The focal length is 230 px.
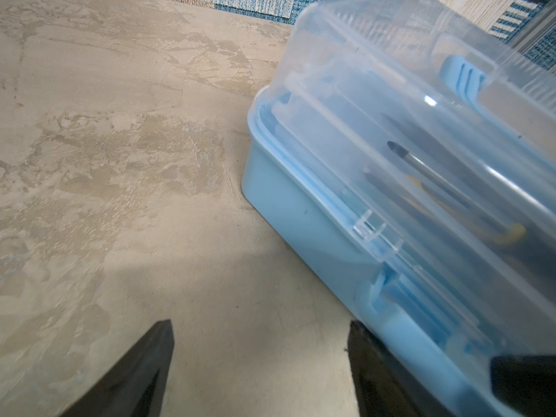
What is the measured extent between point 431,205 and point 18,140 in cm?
26.5

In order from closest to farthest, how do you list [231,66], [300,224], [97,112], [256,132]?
[256,132] → [300,224] → [97,112] → [231,66]

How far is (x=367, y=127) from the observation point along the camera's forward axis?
11.3cm

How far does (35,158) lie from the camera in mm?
154

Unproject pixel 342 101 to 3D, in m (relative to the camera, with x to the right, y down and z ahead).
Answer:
(0.030, -0.048, 0.113)

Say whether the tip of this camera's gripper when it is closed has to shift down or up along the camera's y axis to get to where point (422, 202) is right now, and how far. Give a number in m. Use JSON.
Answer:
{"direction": "up", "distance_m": 0.051}

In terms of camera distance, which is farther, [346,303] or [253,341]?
[346,303]

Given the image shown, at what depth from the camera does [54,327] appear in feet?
0.39

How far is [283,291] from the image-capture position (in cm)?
17.0

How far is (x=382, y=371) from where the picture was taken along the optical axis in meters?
0.07

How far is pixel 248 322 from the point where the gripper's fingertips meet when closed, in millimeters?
62

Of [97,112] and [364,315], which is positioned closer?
[364,315]

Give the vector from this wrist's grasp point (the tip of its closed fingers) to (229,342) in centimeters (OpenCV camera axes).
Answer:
(-2.2, 2.8, 4.8)

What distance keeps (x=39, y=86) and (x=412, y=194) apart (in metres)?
0.29

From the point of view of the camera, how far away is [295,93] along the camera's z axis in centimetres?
12.0

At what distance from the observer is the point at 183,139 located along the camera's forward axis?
0.20 m

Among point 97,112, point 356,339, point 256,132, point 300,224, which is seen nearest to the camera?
point 356,339

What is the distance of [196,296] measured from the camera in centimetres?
14.9

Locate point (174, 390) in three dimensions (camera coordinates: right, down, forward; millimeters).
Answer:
(-56, 92, 124)

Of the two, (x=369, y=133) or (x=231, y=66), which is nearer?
(x=369, y=133)

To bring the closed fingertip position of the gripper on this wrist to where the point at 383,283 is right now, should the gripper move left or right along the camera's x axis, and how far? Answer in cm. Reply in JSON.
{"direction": "right", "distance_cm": 5.8}

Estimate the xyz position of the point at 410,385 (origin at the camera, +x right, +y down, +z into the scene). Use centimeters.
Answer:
(3.5, 4.4, 6.6)

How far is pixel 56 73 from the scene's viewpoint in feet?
0.63

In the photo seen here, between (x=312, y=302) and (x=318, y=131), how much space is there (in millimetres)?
113

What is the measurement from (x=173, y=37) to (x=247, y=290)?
290 mm

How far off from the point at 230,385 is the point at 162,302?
6.0cm

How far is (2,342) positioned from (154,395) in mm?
101
